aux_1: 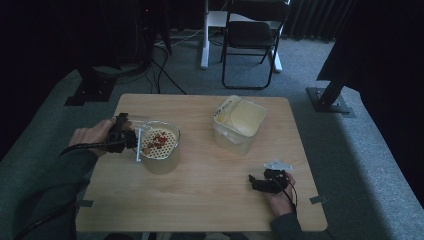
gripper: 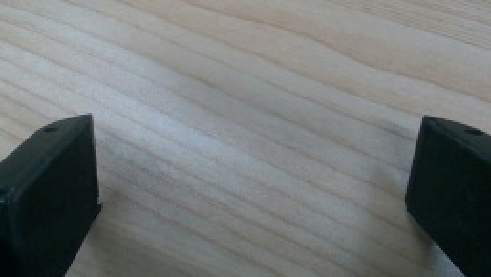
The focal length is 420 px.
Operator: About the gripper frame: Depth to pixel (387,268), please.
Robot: 9.9 cm
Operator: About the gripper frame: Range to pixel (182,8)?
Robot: 13.2 cm
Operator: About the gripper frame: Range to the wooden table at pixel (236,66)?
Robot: 12.3 cm
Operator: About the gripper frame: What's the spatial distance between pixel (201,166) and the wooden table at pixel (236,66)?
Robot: 3.4 cm
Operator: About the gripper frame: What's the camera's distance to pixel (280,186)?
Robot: 10.7 cm
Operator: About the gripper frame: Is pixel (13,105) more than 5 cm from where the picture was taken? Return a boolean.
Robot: True
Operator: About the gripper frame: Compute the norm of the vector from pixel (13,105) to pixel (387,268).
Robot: 10.7 cm
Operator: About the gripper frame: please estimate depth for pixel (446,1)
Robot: 13.7 cm
